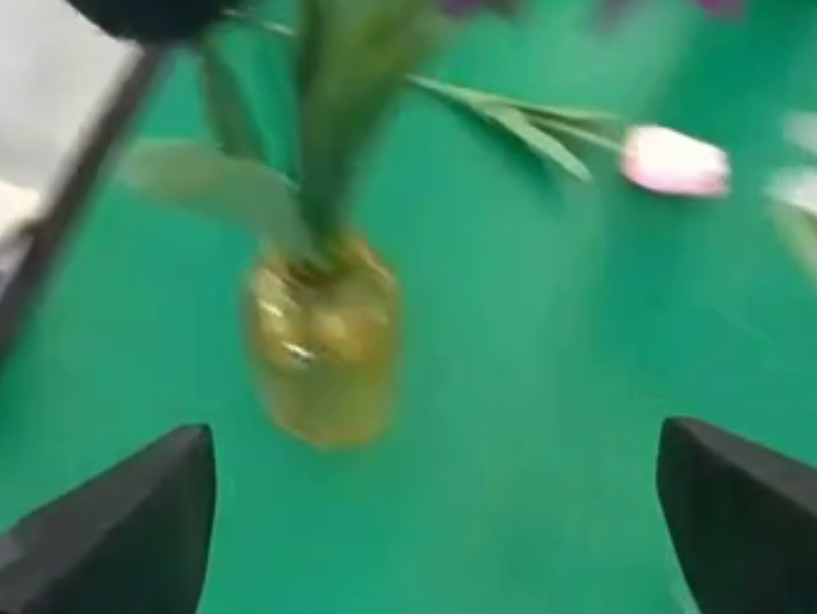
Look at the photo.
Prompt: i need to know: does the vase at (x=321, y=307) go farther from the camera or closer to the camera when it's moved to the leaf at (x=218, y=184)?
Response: closer

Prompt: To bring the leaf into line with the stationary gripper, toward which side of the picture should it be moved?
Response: right

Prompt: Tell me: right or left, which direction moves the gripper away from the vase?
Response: right

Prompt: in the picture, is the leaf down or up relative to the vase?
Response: up

